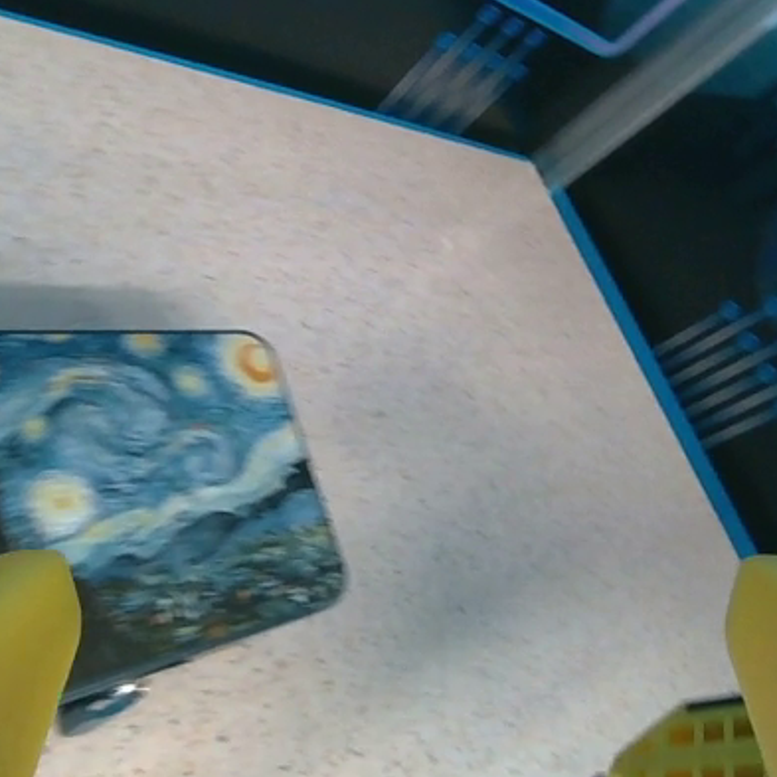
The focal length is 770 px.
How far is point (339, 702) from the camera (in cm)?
37.6
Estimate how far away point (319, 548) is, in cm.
32.3
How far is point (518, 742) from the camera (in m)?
0.437
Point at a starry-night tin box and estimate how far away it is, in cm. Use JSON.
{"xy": [141, 455], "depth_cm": 29.2}
